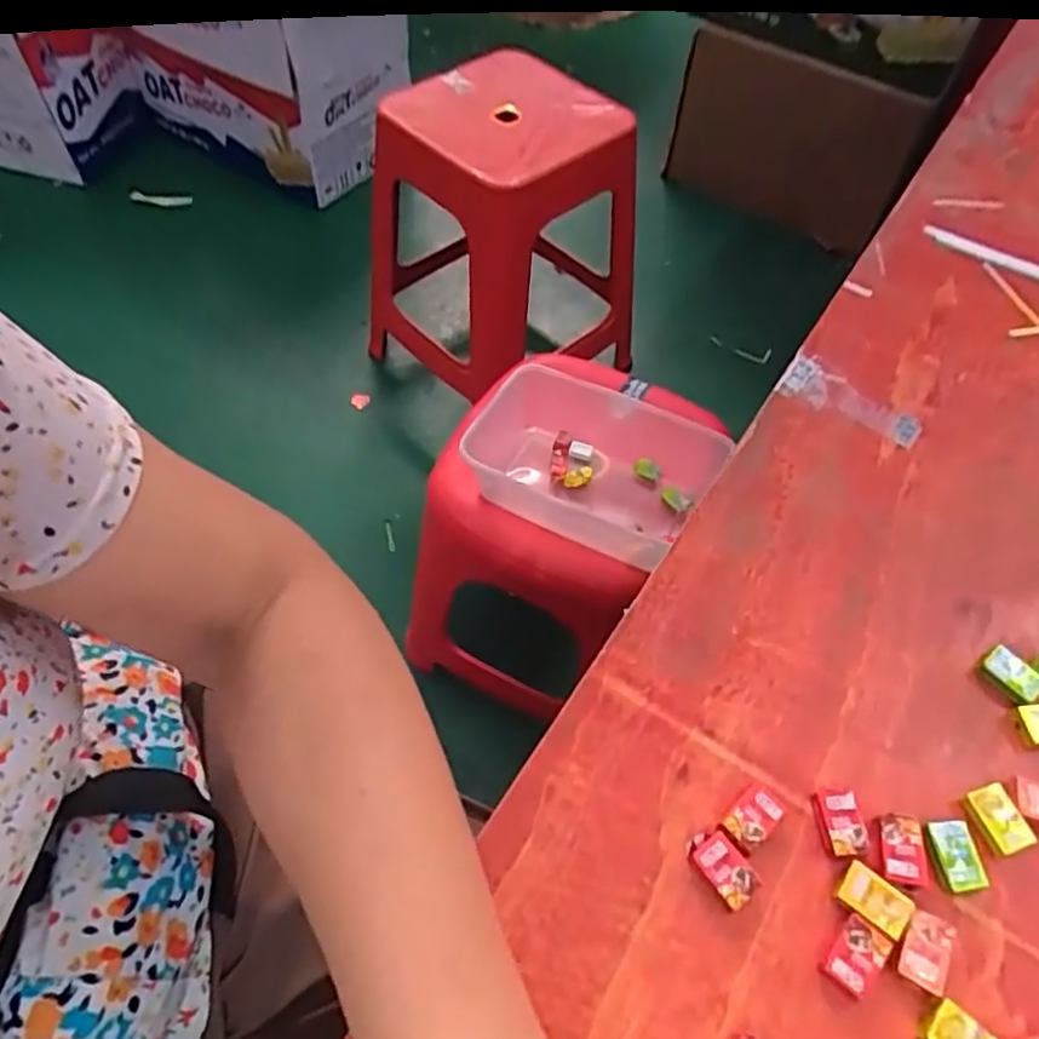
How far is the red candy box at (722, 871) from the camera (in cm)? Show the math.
Edges: (697, 834), (749, 899)
Real span ≈ 3.3 cm
Apparent span = sqrt((749 - 697)^2 + (899 - 834)^2) = 83 px
Focal length ≈ 750 px
Depth = focal length * real span / apparent span = 750 * 3.3 / 83 = 29.8 cm
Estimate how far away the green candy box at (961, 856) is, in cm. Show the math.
Edges: (941, 820), (969, 893)
Real span ≈ 3.1 cm
Apparent span = sqrt((969 - 941)^2 + (893 - 820)^2) = 78 px
Depth = focal length * real span / apparent span = 750 * 3.1 / 78 = 29.8 cm
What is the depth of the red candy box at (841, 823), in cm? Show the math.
Edges: (831, 789), (853, 857)
Real span ≈ 2.9 cm
Apparent span = sqrt((853 - 831)^2 + (857 - 789)^2) = 71 px
Depth = focal length * real span / apparent span = 750 * 2.9 / 71 = 30.6 cm
